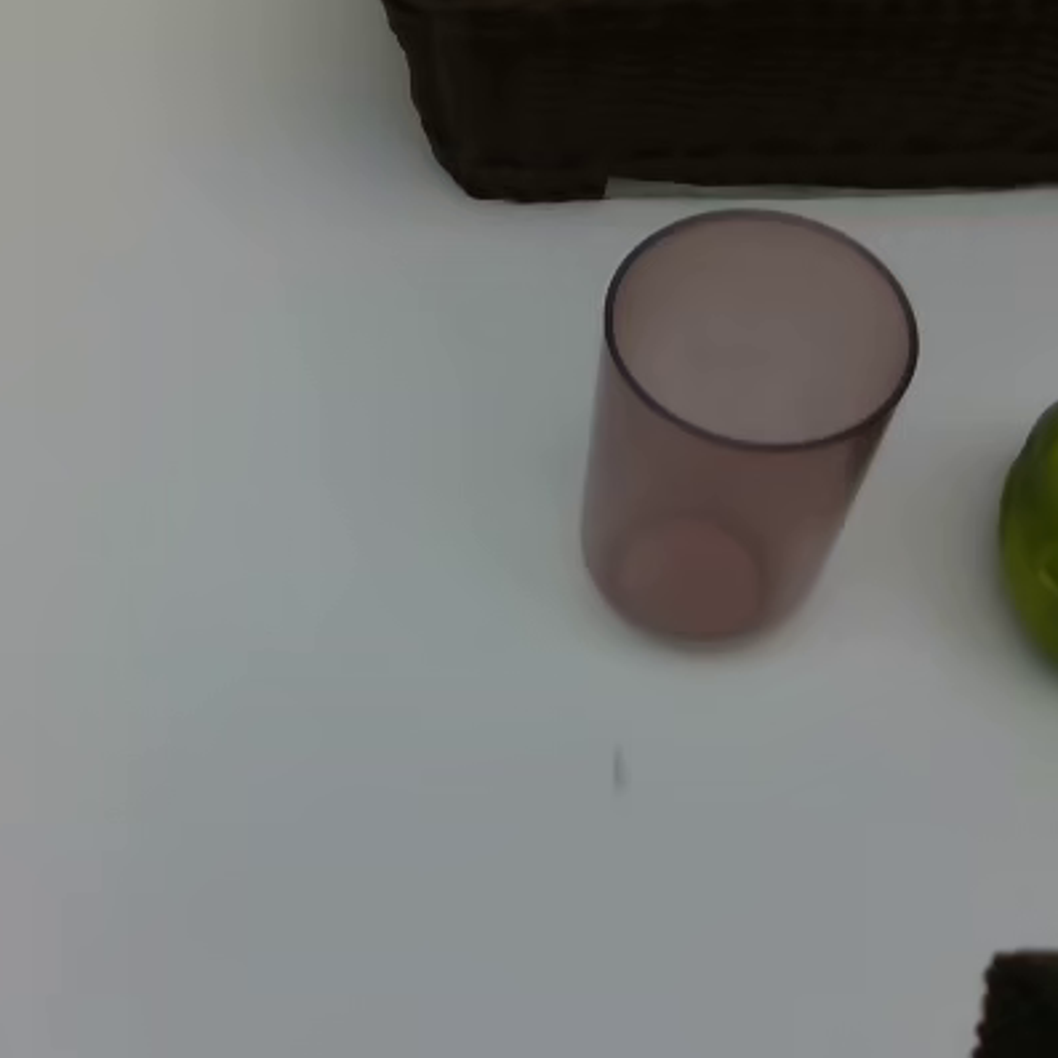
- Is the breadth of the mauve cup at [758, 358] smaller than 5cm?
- No.
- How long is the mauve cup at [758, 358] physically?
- The real-world length of the mauve cup at [758, 358] comes to approximately 10.4cm.
